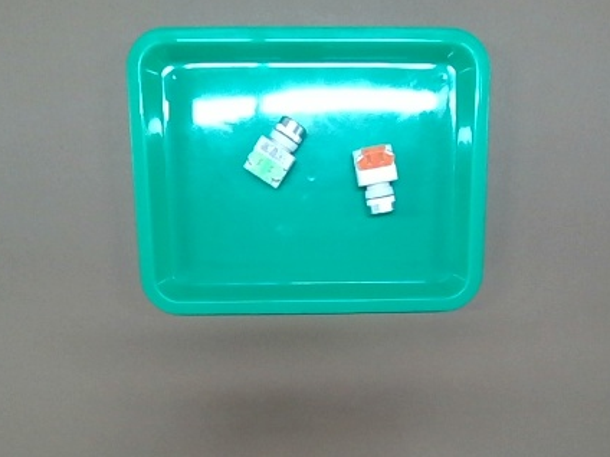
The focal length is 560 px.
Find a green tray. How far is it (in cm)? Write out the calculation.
Position in the image: (229, 243)
Endpoints: (134, 171), (485, 171)
Apparent span = 485 - 134 = 351 px
Real span ~ 32.9 cm
Depth = focal length * real span / apparent span = 560 * 32.9 / 351 = 52.5 cm
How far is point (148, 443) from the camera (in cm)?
59.6
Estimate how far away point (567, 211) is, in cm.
56.7
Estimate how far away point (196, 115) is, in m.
0.537
